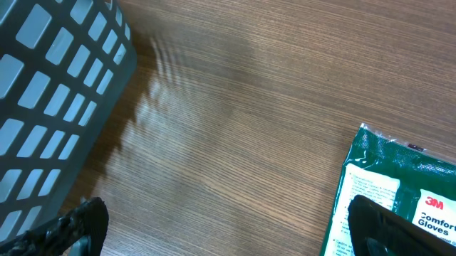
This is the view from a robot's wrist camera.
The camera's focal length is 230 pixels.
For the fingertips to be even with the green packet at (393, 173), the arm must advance 12.1 cm.
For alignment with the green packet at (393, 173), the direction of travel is right.
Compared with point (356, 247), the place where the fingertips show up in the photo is higher.
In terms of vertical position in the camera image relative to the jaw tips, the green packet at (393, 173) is further up.
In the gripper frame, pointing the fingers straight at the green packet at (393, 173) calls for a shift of 16.9 cm to the right and 7.2 cm down.
